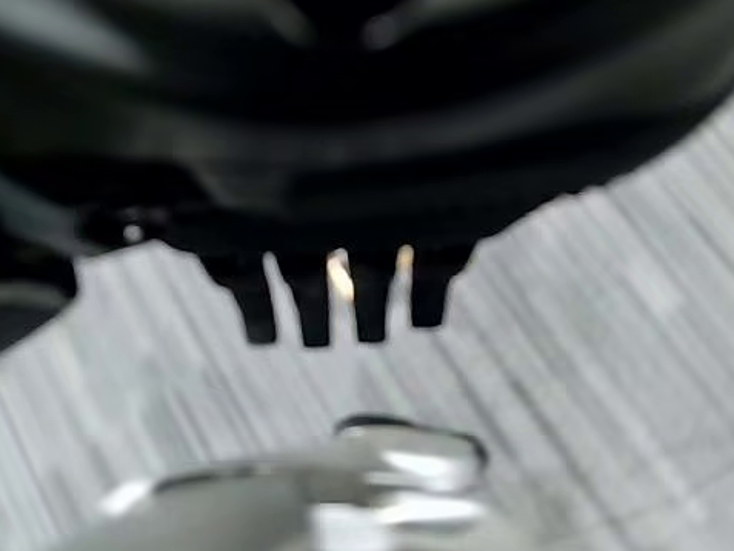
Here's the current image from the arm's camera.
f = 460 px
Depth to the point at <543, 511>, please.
23.3 inches

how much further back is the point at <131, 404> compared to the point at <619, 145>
26.4 inches

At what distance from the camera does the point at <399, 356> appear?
26.8 inches

